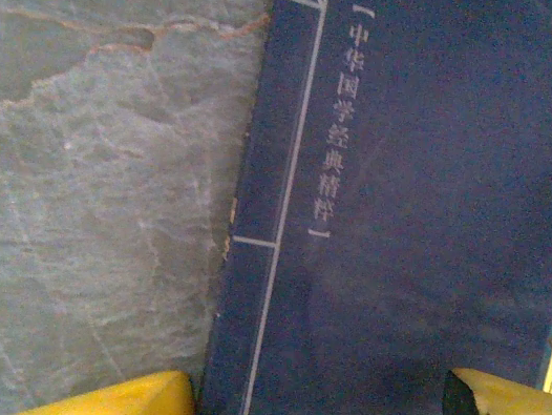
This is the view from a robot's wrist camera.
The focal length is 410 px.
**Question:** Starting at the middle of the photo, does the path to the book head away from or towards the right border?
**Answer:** towards

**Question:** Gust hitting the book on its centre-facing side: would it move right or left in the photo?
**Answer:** right

